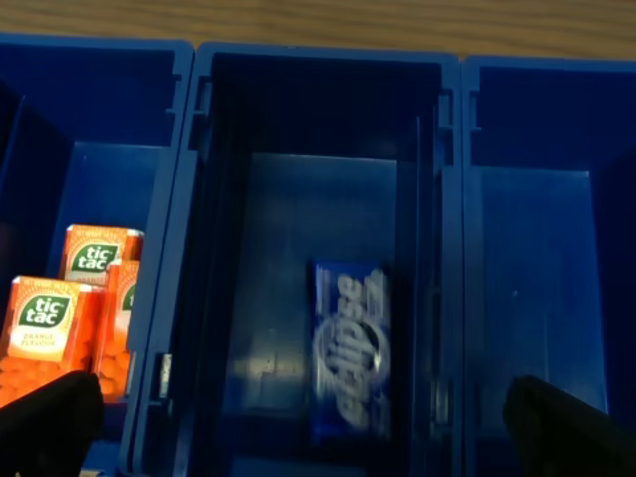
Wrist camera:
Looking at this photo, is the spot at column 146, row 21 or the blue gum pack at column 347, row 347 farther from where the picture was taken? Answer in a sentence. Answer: In terms of distance to the camera, between the spot at column 146, row 21 and the blue gum pack at column 347, row 347 the larger belongs to the spot at column 146, row 21.
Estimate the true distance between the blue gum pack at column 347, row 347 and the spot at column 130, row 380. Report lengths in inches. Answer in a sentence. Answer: The direct distance between the blue gum pack at column 347, row 347 and the spot at column 130, row 380 works out to 3.4 inches.
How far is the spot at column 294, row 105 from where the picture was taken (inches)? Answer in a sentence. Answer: The distance between the lens and the spot at column 294, row 105 is 7.5 inches.
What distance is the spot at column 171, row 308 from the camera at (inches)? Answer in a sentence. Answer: The spot at column 171, row 308 lies at roughly 5.4 inches from the camera.
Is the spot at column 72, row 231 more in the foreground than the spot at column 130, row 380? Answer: no
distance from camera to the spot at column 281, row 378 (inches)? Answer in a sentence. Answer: From the lens, the spot at column 281, row 378 is about 8.1 inches away.
